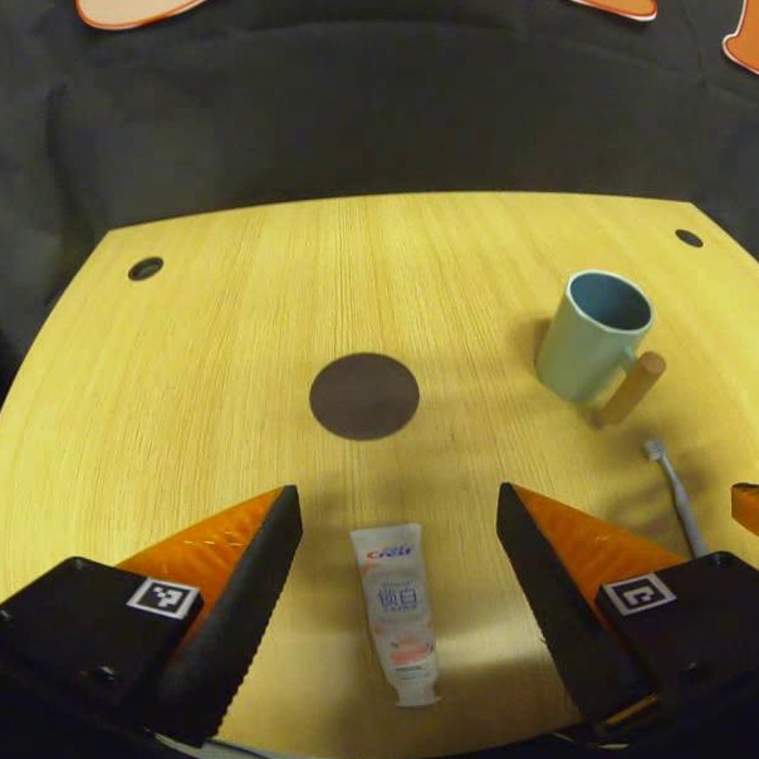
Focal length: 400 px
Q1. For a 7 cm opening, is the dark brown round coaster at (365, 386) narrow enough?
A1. No

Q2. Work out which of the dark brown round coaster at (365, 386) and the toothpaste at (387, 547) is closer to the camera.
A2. The toothpaste

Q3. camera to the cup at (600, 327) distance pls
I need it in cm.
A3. 24.5 cm

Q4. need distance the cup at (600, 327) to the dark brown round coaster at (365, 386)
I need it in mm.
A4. 197 mm

